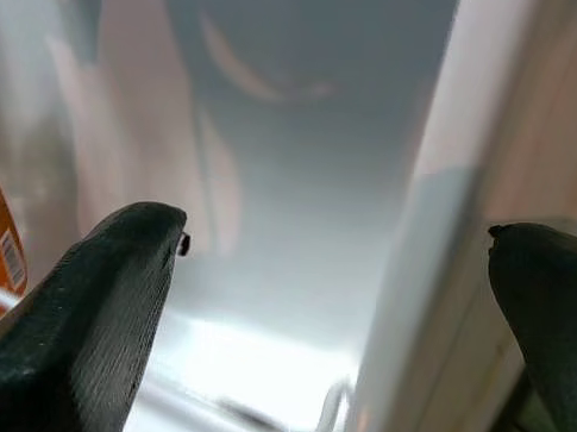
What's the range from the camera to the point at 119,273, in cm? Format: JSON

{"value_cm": 7.1}

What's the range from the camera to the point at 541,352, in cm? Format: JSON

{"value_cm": 8.3}

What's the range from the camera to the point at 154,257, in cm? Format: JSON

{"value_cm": 8.5}

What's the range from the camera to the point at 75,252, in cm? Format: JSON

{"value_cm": 7.4}

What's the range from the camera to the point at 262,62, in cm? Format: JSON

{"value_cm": 18.4}

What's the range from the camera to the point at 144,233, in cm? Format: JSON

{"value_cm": 8.5}

